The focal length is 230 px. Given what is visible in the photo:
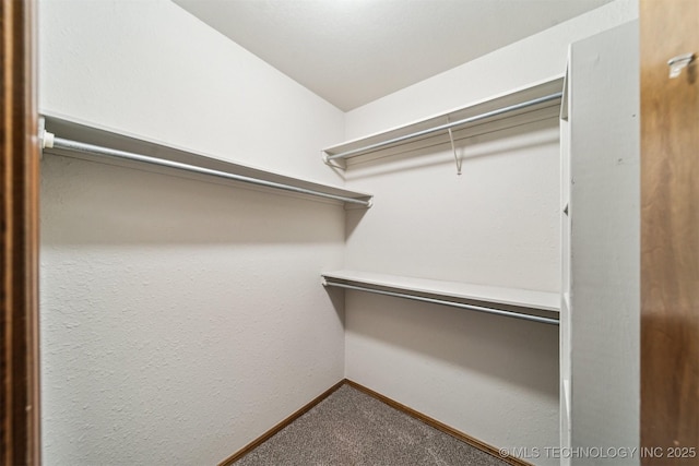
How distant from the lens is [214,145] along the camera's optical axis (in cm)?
119

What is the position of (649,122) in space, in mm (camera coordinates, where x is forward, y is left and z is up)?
(452, -582, 214)

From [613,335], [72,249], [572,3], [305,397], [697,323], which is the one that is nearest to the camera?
[697,323]

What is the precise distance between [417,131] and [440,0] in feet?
1.89

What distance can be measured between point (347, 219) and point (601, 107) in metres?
1.49

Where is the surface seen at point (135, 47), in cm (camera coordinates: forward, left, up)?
(96, 88, 77)

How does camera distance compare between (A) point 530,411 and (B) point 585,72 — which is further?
(A) point 530,411

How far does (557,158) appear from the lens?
1.12 metres

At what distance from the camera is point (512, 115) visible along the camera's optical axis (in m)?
1.21

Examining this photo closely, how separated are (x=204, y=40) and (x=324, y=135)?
0.85m

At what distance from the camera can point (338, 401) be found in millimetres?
1691

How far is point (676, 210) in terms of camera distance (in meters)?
0.42

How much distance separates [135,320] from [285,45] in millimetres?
1526

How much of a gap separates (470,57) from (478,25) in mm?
212

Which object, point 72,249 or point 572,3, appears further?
point 572,3

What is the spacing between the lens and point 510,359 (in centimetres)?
123

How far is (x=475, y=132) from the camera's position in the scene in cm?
134

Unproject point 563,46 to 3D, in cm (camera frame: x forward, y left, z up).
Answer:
(112, -103, 90)

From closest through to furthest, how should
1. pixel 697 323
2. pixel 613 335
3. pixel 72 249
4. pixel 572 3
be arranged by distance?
1. pixel 697 323
2. pixel 613 335
3. pixel 72 249
4. pixel 572 3

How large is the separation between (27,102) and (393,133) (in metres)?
1.44

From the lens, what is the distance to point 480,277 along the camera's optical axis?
133cm

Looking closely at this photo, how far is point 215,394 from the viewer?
1.18m
